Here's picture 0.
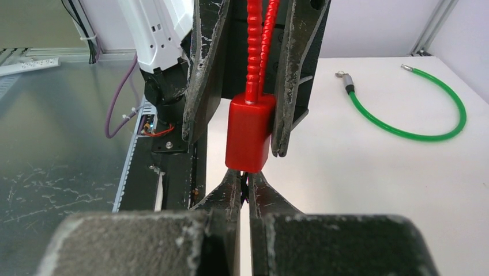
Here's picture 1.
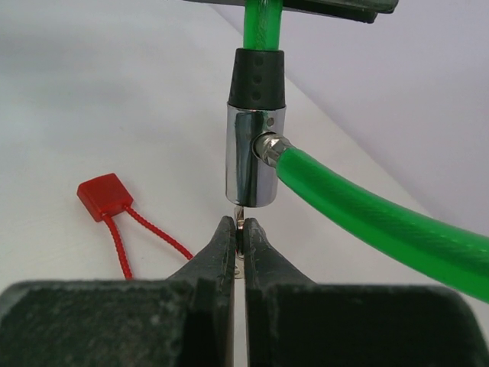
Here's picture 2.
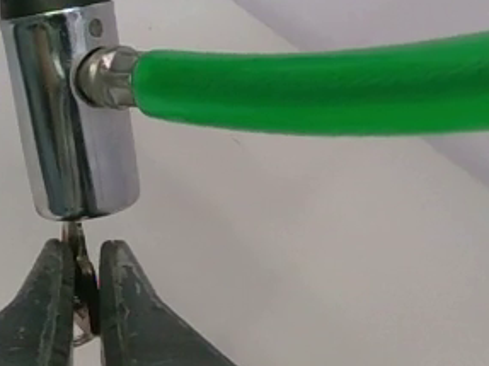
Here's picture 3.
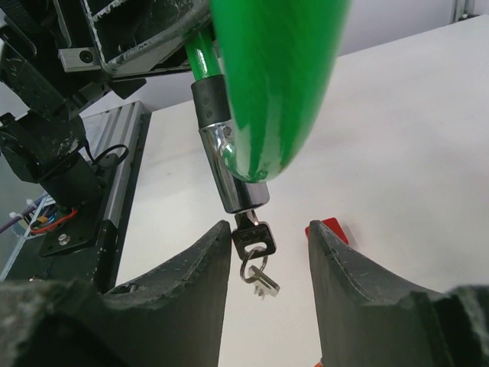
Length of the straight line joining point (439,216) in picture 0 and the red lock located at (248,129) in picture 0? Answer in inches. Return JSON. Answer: {"answer_in": 18.9}
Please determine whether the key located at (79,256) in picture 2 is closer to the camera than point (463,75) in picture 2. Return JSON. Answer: {"answer": false}
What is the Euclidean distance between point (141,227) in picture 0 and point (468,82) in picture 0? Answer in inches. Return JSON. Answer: {"answer_in": 35.8}
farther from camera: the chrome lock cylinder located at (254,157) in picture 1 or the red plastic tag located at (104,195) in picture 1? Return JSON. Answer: {"answer": "red plastic tag"}
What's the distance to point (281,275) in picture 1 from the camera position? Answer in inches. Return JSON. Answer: {"answer_in": 3.2}
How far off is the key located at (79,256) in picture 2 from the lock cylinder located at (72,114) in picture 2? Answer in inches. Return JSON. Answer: {"answer_in": 1.0}
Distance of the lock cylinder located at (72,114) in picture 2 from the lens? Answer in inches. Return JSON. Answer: {"answer_in": 5.0}
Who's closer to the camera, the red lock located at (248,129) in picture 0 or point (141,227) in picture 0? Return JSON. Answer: {"answer": "point (141,227) in picture 0"}
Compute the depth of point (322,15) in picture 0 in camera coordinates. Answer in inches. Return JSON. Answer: {"answer_in": 4.8}
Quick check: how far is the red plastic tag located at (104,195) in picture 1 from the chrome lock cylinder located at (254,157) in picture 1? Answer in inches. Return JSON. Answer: {"answer_in": 7.3}
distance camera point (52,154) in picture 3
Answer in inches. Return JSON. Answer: {"answer_in": 15.7}
